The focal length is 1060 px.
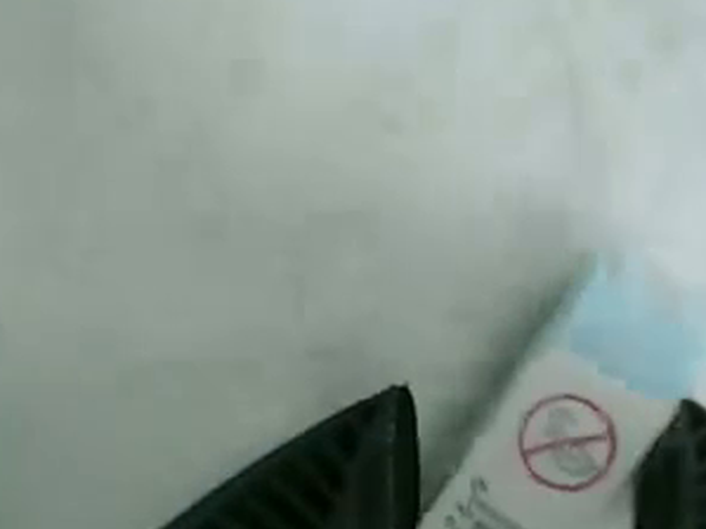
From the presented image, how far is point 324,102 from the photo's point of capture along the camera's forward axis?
5.52 inches

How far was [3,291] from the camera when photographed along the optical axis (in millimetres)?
155

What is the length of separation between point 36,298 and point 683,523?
3.66 inches

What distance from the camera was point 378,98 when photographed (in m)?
0.139

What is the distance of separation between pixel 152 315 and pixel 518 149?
55 mm

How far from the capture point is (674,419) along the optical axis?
12.5 centimetres

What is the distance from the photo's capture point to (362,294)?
0.144 metres

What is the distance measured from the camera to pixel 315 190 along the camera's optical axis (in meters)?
0.143

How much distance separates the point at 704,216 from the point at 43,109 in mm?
89

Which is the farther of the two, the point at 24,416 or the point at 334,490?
the point at 24,416

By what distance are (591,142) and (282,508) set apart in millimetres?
60

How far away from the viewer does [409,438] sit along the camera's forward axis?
0.444 ft

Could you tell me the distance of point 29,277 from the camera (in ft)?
0.504

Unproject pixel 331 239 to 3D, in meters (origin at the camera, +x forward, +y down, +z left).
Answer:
(0.143, -0.003, 0.003)

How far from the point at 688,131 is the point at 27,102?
0.288 ft

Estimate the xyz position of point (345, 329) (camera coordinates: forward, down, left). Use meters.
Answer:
(0.145, 0.009, 0.001)

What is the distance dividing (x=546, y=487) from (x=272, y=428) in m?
0.041

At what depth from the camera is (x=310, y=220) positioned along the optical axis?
0.143 m

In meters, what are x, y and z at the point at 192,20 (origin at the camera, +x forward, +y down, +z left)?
(0.142, -0.032, 0.021)
